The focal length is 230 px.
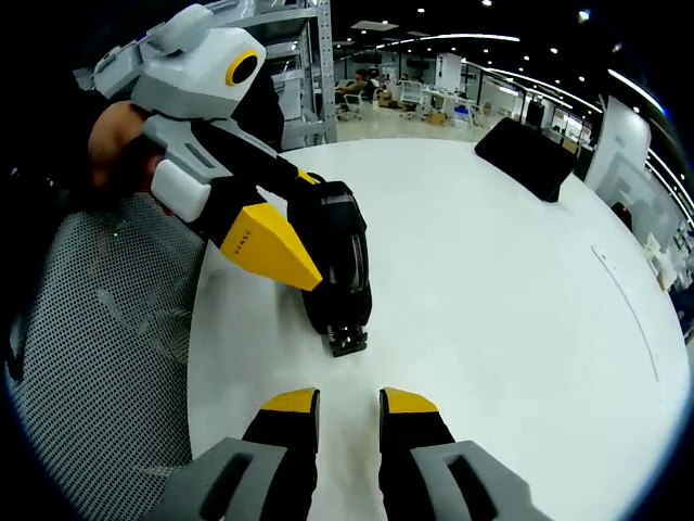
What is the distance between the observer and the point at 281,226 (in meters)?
0.106

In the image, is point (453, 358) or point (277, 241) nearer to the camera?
point (277, 241)

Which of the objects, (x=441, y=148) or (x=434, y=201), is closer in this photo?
(x=434, y=201)

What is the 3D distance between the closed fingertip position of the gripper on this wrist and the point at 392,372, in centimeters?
3.3

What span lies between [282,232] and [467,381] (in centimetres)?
15.5

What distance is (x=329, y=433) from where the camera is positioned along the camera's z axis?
120 mm

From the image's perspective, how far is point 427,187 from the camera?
31.1cm

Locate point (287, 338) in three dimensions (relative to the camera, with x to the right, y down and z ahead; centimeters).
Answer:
(-4.7, 4.8, 16.7)

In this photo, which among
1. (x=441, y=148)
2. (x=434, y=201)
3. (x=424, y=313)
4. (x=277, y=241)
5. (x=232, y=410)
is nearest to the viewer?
(x=277, y=241)

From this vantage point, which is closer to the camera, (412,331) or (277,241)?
(277,241)

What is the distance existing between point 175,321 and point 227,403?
0.113 meters

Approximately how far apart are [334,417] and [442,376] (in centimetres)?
7.9

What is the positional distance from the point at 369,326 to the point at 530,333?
149 millimetres

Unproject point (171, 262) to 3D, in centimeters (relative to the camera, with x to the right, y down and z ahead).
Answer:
(-20.3, -1.4, 20.6)

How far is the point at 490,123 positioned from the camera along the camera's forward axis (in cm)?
328.6

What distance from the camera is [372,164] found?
37.1 centimetres

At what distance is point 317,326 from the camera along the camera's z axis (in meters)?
0.168

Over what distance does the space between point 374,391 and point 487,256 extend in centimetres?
17.8

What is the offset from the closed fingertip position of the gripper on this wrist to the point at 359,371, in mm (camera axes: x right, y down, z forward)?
(3, 5, 22)

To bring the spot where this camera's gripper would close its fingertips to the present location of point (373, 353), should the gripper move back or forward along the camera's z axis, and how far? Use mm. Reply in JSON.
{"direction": "forward", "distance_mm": 31}

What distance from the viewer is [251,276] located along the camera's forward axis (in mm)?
214

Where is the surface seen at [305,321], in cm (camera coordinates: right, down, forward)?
(-3.5, 3.7, 17.7)

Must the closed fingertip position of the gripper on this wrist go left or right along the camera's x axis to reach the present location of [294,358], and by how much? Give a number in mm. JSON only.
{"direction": "left", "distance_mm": 44}

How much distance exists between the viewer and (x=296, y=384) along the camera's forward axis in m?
0.142

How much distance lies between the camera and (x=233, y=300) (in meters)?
0.191

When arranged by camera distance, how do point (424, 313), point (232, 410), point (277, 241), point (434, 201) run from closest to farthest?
point (277, 241) → point (232, 410) → point (424, 313) → point (434, 201)

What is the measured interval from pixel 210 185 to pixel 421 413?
0.448 feet
